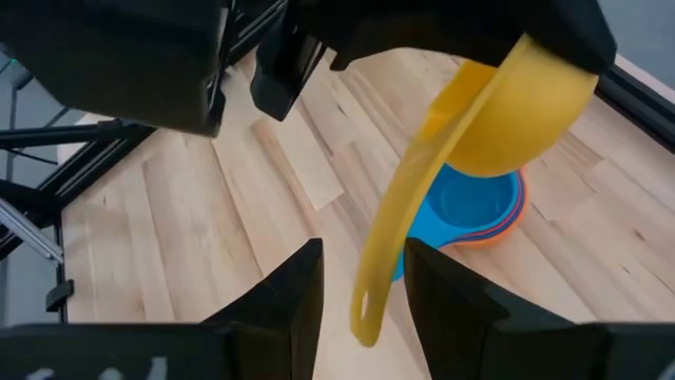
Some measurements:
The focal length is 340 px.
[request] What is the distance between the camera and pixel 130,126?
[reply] 54.8 cm
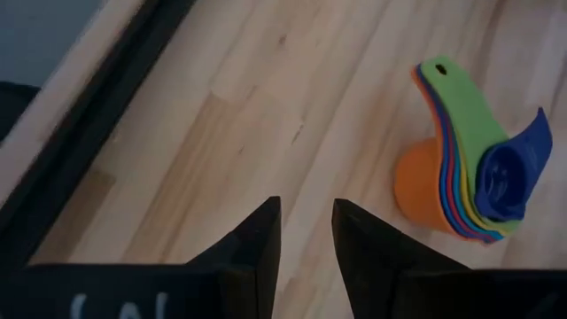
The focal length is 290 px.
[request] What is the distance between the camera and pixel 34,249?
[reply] 15.4 cm
